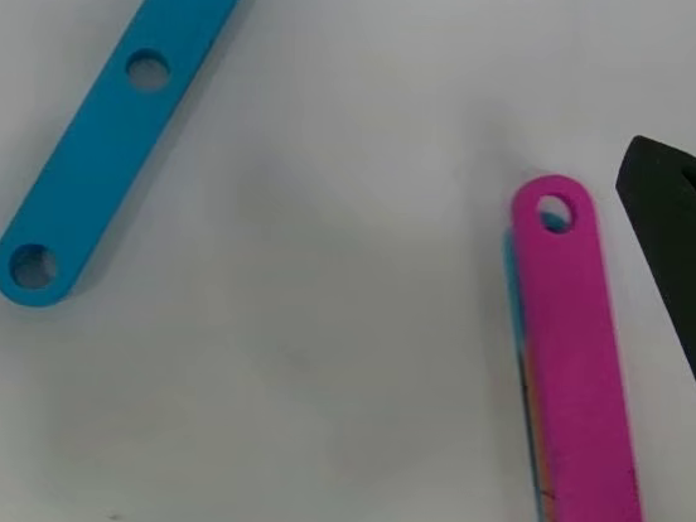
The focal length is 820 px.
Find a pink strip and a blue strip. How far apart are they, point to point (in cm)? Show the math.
Pink strip: pixel (575, 385), depth ≈ 18.6 cm
Blue strip: pixel (93, 164), depth ≈ 18.4 cm
Offset in the image plane ≈ 12.0 cm
Depth offset = 18.6 − 18.4 = 0.2 cm
Distance = √(offset in the image plane² + depth offset²) = √(12.0² + 0.2²) = 12.0 cm
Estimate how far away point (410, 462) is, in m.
0.189
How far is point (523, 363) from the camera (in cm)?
19.4
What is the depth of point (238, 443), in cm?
18.5
